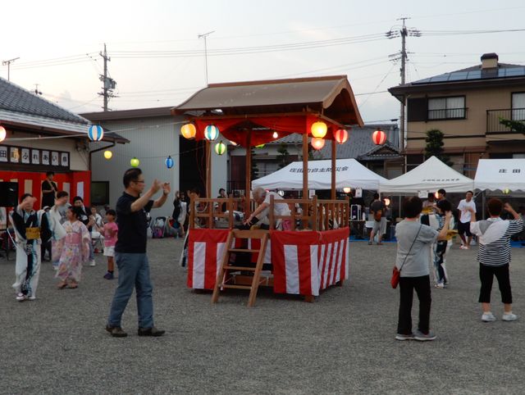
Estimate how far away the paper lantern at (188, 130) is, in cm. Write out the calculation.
Endpoints: (189, 122), (189, 139)
Physical size ≈ 28.8 cm
Size in pixels = 139 - 122 = 17 px
Focal length ≈ 550 px
Distance = focal length × physical size / size in pixels = 550 × 28.8 / 17 = 931.8 cm
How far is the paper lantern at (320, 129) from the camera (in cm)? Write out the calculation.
Endpoints: (318, 120), (318, 138)
Physical size ≈ 27.5 cm
Size in pixels = 138 - 120 = 18 px
Distance = focal length × physical size / size in pixels = 550 × 27.5 / 18 = 840.3 cm
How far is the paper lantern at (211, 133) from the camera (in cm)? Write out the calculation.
Endpoints: (211, 124), (211, 141)
Physical size ≈ 27.2 cm
Size in pixels = 141 - 124 = 17 px
Distance = focal length × physical size / size in pixels = 550 × 27.2 / 17 = 880.0 cm
